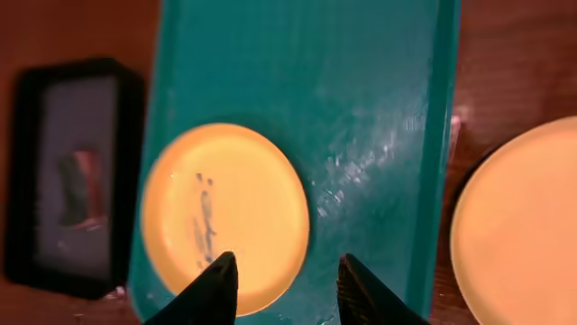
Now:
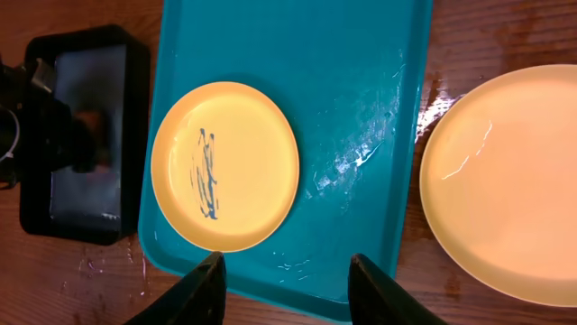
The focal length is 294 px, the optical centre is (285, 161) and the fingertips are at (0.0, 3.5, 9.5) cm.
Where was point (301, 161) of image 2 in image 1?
[310, 212]
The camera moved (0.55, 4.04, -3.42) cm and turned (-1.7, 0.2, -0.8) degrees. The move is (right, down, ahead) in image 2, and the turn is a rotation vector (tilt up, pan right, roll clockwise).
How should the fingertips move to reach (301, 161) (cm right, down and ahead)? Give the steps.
In image 1: (310, 212)
Lens distortion: small
Without the rotation = (310, 212) rotated by (1.7, -0.2, 0.8) degrees = (308, 203)
Parallax in y = 203 - 161 = 42 px
Pixels from centre = 203 - 161 = 42 px
Depth = (focal length * move down - pixels from centre * move ahead) / parallax = (294 * 4.04 - 42 * (-3.42)) / 42 = (1187.76 - (-143.64)) / 42 = 1331.4 / 42 = 31.7 cm
Right of the camera = (x - centre x) * depth / focal length = (301 - 285) * 31.7 / 294 = 1.7 cm
Down from the camera = (y - centre y) * depth / focal length = (161 - 161) * 31.7 / 294 = 0.0 cm
From the fingertips = (right, down, depth) - fingertips = (1.7, 0.0, 31.7) - (0.0, 3.5, 9.5) = (1.7, -3.5, 22.2) cm
If I closed now, would that point be between the fingertips? no
